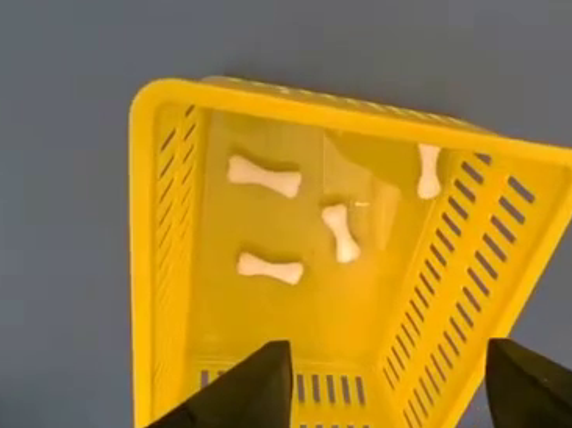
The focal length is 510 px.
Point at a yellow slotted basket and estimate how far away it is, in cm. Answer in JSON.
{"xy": [349, 266], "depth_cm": 20.8}
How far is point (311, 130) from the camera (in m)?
0.17
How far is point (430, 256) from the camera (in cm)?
19.9
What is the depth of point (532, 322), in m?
0.25
